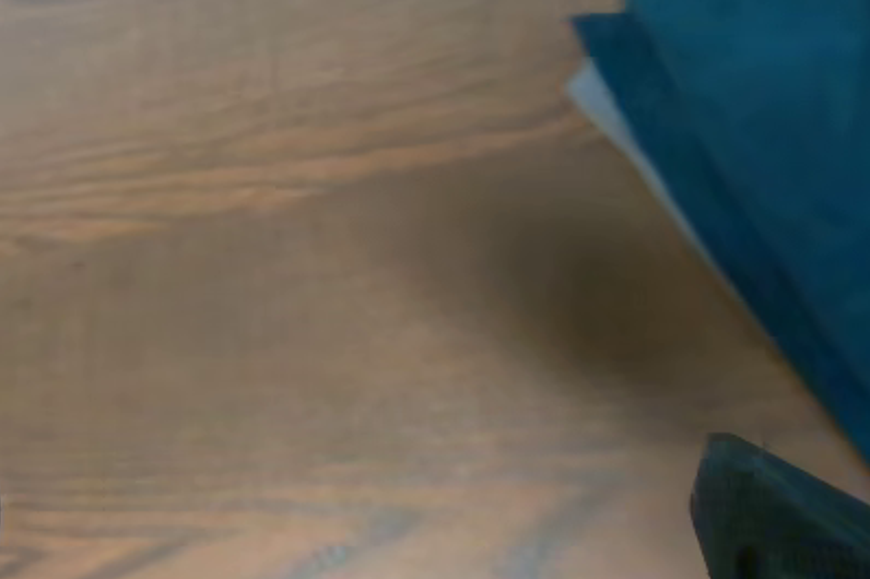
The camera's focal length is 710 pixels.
What left-right and up-down translation of the end effector aligns it with the fabric seen at x=818, y=55, leaving depth alone?
[A] left 23 centimeters, then up 1 centimeter
[B] right 23 centimeters, then up 1 centimeter
Answer:
B
How far past the fingertips, in the pointing direction, is the fabric seen at x=818, y=55?
[A] 51 centimeters
[B] 27 centimeters
Answer:
B
